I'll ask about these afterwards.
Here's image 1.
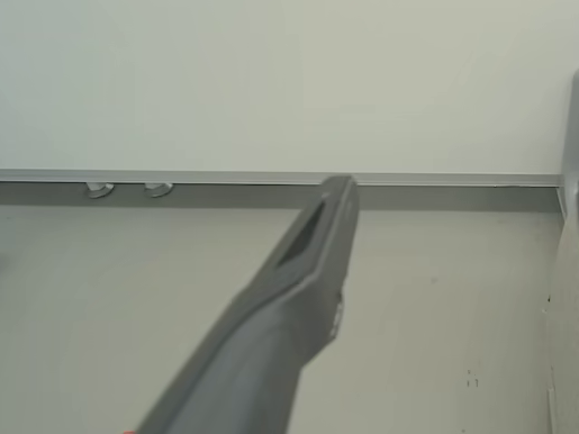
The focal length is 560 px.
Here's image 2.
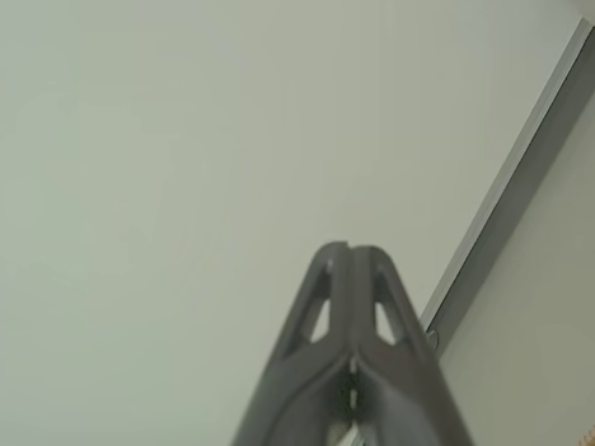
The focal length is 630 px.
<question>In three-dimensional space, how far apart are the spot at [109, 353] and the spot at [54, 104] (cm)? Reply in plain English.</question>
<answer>Measured point to point, the spot at [109, 353] and the spot at [54, 104] are 36.2 centimeters apart.</answer>
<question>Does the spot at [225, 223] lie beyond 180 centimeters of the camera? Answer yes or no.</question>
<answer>no</answer>
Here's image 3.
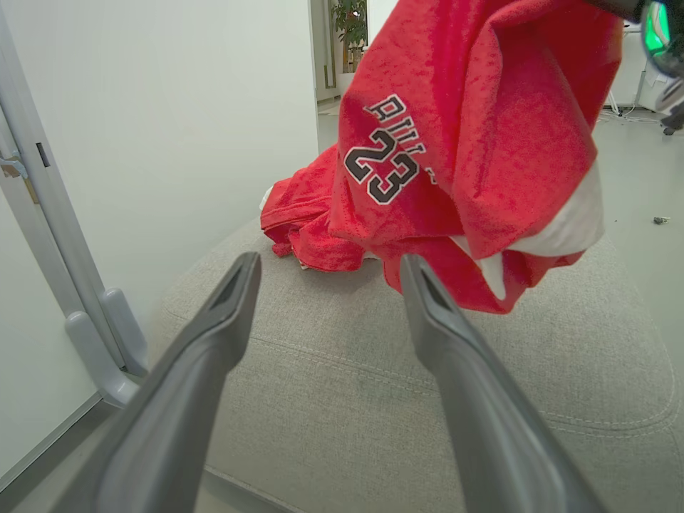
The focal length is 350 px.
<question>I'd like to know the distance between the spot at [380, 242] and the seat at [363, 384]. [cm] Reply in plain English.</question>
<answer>A straight line from the spot at [380, 242] to the seat at [363, 384] would be 15.8 centimeters long.</answer>
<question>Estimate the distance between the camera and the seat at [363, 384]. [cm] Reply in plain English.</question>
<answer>The camera is separated from the seat at [363, 384] by 30.0 centimeters.</answer>
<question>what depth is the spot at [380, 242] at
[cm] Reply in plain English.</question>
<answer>The spot at [380, 242] has a depth from the camera of 19.2 centimeters.</answer>
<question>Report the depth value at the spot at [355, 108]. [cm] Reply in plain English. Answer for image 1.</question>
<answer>From the look of it, the spot at [355, 108] is 65.6 centimeters from the camera.</answer>
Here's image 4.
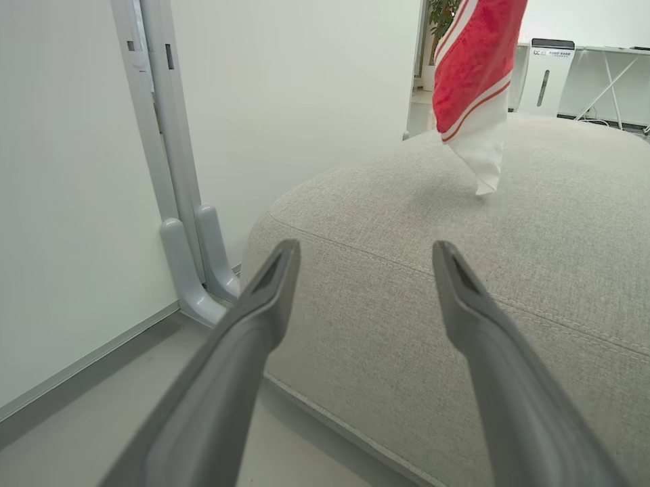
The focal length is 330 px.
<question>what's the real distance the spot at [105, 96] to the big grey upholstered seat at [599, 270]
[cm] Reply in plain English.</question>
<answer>Going straight from the spot at [105, 96] to the big grey upholstered seat at [599, 270] covers 58.7 centimeters.</answer>
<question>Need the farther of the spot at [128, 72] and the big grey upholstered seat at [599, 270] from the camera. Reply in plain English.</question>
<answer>Given the spot at [128, 72] and the big grey upholstered seat at [599, 270], the farther one from the lens is the spot at [128, 72].</answer>
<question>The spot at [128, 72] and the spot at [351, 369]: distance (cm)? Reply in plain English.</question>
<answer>The spot at [128, 72] and the spot at [351, 369] sit about 48.1 centimeters from each other.</answer>
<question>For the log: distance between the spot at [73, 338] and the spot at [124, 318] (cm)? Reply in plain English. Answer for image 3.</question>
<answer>Taking depth into account, the spot at [73, 338] and the spot at [124, 318] are 9.1 centimeters apart.</answer>
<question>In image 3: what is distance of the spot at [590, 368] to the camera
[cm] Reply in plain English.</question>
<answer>The depth of the spot at [590, 368] is 27.7 centimeters.</answer>
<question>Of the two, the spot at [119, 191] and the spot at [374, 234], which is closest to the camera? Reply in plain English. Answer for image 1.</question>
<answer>For the spot at [119, 191] versus the spot at [374, 234], closer to the camera is the spot at [374, 234].</answer>
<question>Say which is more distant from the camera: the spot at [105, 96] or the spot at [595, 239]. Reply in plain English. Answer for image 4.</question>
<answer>Between the spot at [105, 96] and the spot at [595, 239], the one lying at greater depth is the spot at [105, 96].</answer>
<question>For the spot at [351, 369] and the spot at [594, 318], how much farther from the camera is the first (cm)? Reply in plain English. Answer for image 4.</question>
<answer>Along the optical axis, the spot at [351, 369] is offset behind the spot at [594, 318] by 10.7 centimeters.</answer>
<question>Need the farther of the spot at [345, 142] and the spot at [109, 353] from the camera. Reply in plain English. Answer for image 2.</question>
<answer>Depth comparison of the spot at [345, 142] and the spot at [109, 353]: the farther is the spot at [109, 353].</answer>
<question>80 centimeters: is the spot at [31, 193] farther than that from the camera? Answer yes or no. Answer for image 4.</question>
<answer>no</answer>
